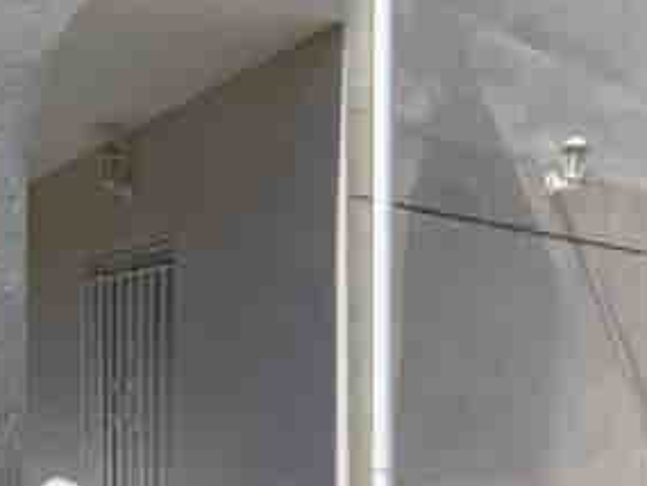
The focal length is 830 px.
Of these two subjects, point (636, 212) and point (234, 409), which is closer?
point (234, 409)

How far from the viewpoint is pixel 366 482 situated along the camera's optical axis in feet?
18.0

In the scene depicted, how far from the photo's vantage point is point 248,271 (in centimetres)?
613

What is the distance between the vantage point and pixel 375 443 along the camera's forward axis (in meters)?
5.49

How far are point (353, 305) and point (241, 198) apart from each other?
1310mm

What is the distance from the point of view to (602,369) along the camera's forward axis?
8019mm

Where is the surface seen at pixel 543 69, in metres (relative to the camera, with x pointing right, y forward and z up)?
(1.86, 7.46, 1.48)

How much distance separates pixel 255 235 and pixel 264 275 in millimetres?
310

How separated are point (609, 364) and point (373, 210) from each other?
372cm

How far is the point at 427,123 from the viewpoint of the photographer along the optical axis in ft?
20.2

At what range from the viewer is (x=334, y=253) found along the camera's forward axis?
5515mm

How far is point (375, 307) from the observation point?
5.57m

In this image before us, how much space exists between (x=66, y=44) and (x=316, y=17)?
5.37ft

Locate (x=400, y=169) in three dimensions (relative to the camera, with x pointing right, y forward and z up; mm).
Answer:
(515, 5884, 502)

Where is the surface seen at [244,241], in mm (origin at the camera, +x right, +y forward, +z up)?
(-609, 6170, 1)

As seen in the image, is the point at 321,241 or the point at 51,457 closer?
the point at 321,241

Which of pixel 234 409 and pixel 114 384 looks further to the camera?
pixel 114 384

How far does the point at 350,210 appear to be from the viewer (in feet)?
18.1

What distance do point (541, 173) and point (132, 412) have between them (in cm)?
430

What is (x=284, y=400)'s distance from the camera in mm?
5809

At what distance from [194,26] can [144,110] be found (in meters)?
1.78
